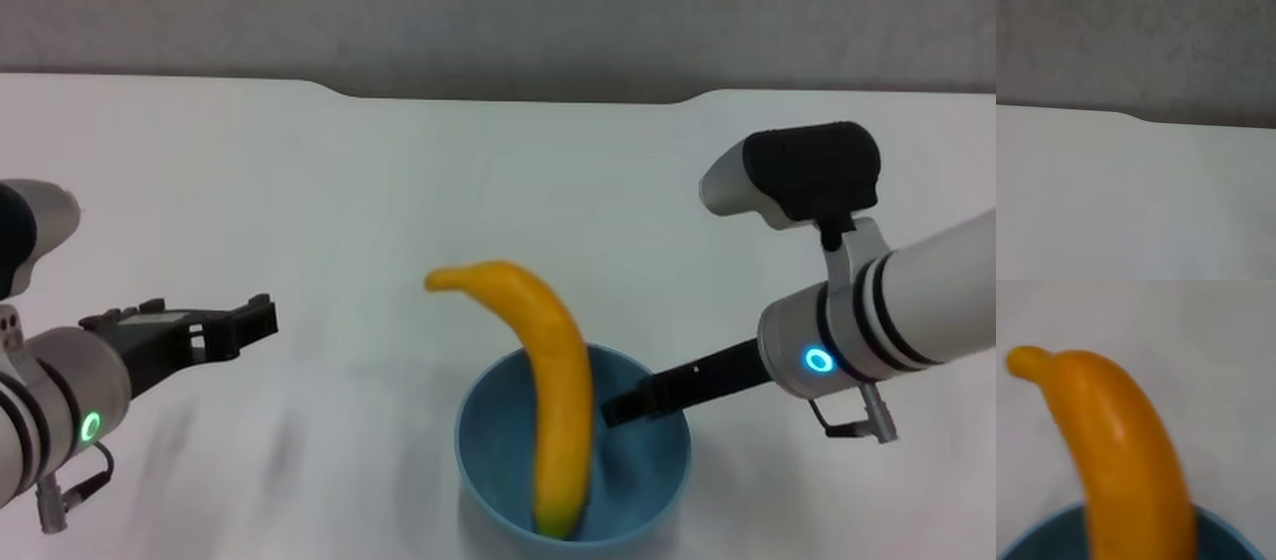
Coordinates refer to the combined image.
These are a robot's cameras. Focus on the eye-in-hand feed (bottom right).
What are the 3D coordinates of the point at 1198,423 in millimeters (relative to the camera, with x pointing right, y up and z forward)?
(40, -2, 290)

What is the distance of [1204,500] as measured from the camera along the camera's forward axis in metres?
0.27

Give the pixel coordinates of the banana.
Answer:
(1126, 484)

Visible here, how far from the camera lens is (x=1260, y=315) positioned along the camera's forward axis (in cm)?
30.6

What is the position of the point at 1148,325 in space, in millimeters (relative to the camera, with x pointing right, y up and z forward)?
(9, 69, 336)

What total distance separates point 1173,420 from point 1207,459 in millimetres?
37

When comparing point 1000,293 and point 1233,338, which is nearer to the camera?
point 1233,338

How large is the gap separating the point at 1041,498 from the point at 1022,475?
0.02 m

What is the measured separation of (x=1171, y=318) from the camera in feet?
1.09

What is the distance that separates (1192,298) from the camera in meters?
0.33

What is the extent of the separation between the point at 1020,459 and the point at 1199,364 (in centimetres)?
14.4

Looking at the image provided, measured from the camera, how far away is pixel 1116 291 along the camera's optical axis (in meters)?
0.36

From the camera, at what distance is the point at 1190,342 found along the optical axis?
0.32 metres

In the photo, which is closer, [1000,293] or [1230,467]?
[1230,467]

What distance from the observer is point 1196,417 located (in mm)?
292

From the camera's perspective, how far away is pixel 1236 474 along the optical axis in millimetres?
268

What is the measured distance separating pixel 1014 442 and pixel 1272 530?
0.634 ft
